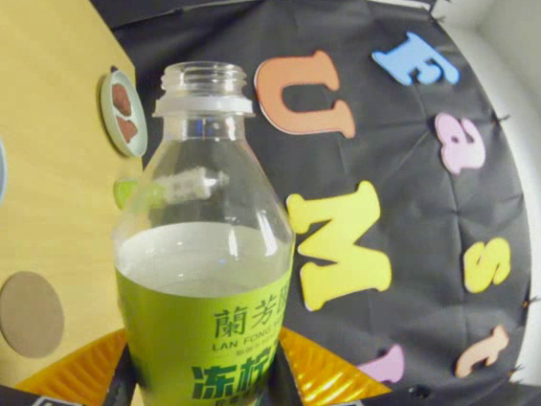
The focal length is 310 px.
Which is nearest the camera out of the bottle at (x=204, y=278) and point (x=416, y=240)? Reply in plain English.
The bottle at (x=204, y=278) is the nearer one.

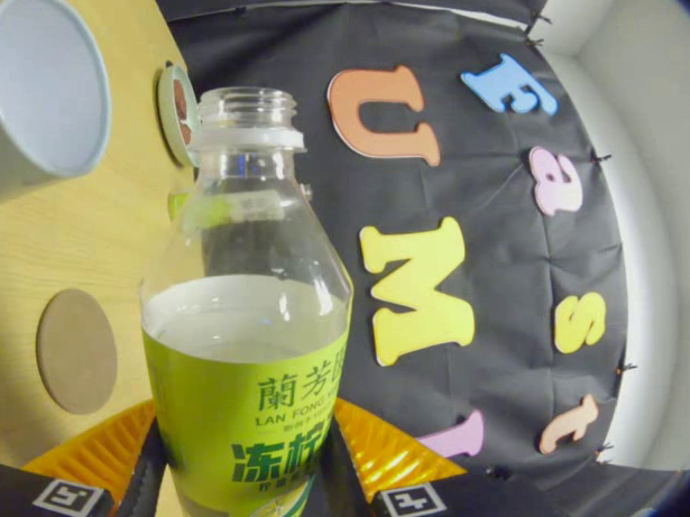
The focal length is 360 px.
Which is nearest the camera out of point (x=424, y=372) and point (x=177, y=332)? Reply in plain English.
Point (x=177, y=332) is the nearer one.

